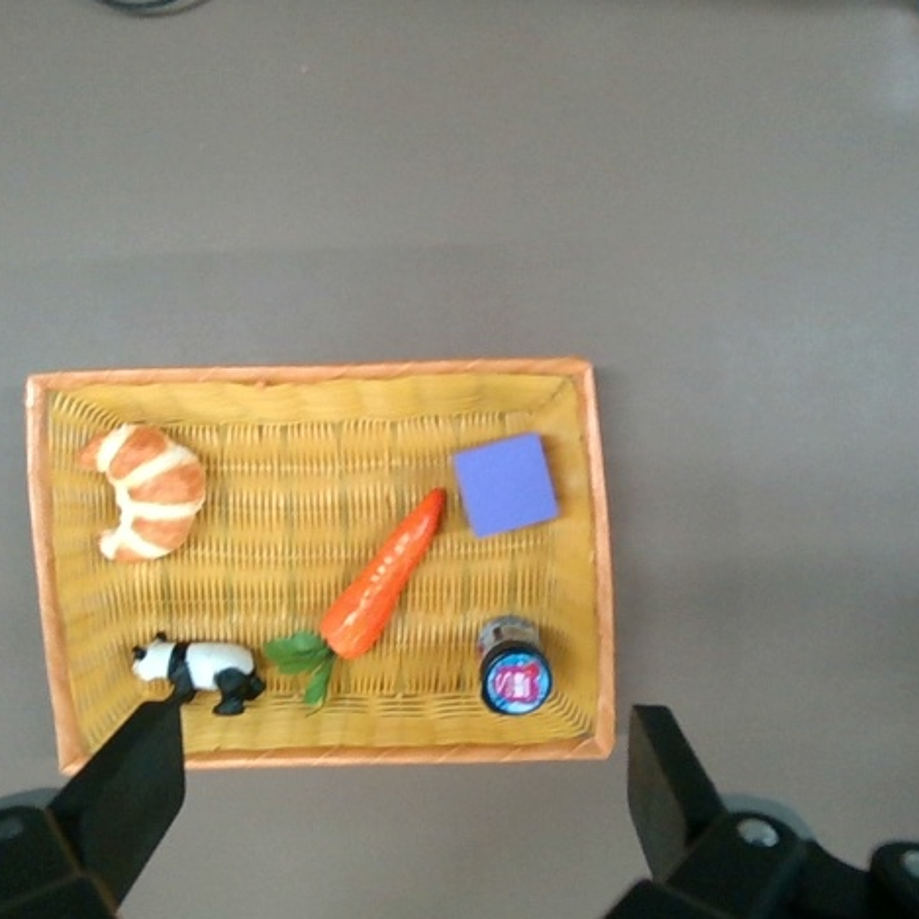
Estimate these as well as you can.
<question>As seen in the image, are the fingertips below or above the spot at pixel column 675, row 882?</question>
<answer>above</answer>
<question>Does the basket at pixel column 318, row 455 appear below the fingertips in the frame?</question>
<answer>no</answer>
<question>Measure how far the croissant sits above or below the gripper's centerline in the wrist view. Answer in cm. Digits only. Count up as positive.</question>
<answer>2.2</answer>
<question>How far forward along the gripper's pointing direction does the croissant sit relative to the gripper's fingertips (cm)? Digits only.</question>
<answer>37.5</answer>
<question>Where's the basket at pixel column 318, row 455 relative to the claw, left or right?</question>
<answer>left</answer>
